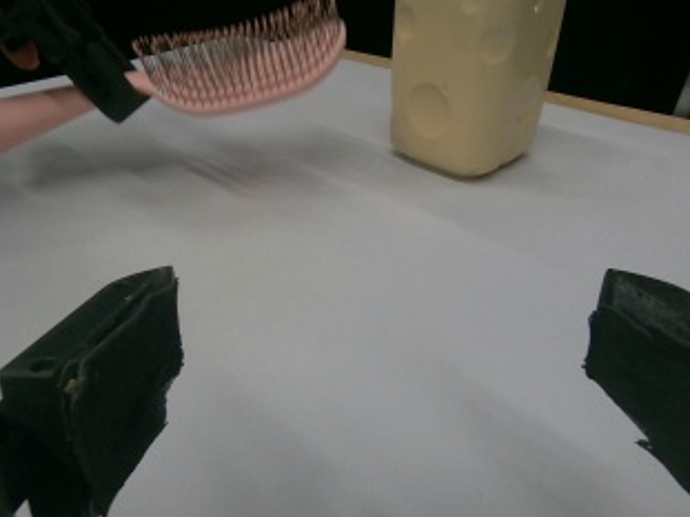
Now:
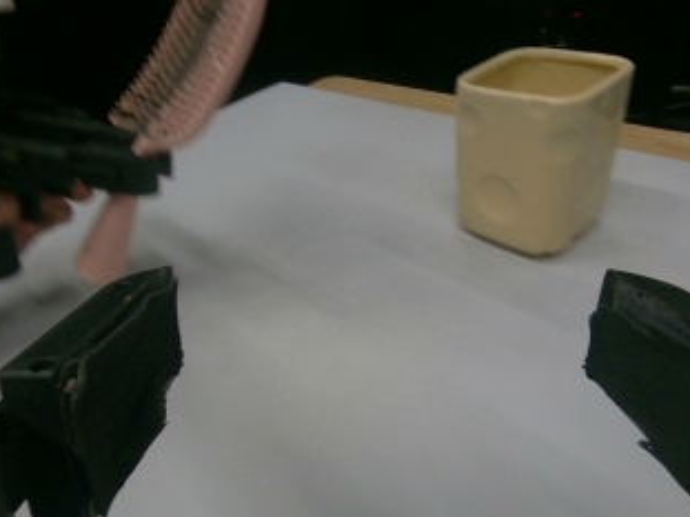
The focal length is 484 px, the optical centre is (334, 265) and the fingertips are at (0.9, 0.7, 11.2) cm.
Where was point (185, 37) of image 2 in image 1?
out of view
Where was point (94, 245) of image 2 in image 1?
out of view
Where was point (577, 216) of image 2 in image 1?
[507, 138]
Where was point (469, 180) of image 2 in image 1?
[403, 91]
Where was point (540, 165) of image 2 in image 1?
[471, 69]
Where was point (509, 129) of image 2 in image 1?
[443, 28]
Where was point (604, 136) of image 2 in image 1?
[538, 46]
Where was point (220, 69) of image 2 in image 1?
out of view
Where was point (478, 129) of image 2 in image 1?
[414, 31]
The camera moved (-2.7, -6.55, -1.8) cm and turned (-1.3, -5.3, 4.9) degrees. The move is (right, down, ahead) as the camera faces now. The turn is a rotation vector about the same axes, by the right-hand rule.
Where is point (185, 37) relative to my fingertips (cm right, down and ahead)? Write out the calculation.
Same point in image 1: out of view, so can't triangulate
Depth by eye ≈ 23.2 cm
Right of the camera = (x - centre x) · depth / focal length = (185 - 334) · 23.2 / 484 = -7.1 cm
Down from the camera = (y - centre y) · depth / focal length = (37 - 265) · 23.2 / 484 = -10.9 cm
Offset = (right, down, depth) - fingertips = (-7.1, -10.9, 23.2) - (0.9, 0.7, 11.2) = (-8.0, -11.6, 12.0) cm
Between the fingers? no
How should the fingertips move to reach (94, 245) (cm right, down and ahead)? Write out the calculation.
Same point in image 1: out of view, so can't triangulate
Depth by eye ≈ 27.9 cm
Right of the camera = (x - centre x) · depth / focal length = (94 - 334) · 27.9 / 484 = -13.8 cm
Down from the camera = (y - centre y) · depth / focal length = (245 - 265) · 27.9 / 484 = -1.2 cm
Offset = (right, down, depth) - fingertips = (-13.8, -1.2, 27.9) - (0.9, 0.7, 11.2) = (-14.7, -1.9, 16.7) cm
Between the fingers? no
